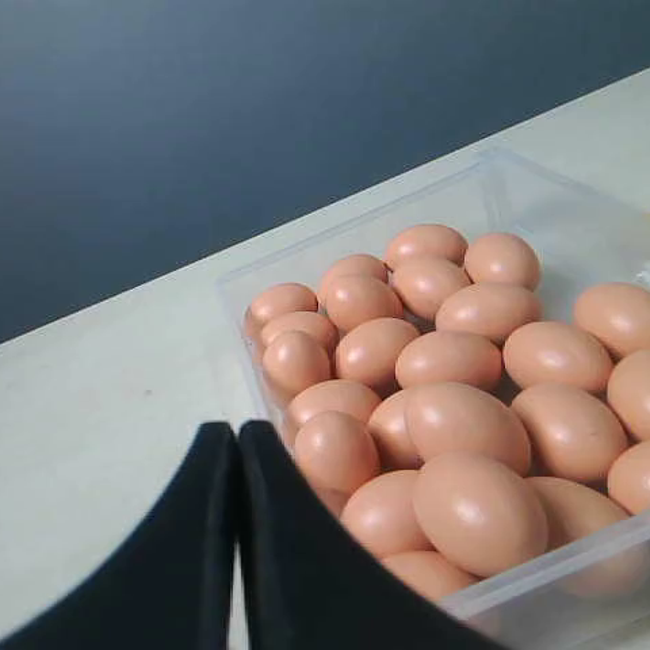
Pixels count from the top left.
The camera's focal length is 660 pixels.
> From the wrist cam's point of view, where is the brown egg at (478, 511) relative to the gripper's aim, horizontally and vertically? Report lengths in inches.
3.6 in to the right, 3.7 in down
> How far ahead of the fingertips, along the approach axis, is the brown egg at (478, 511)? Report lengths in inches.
about 4.2 in
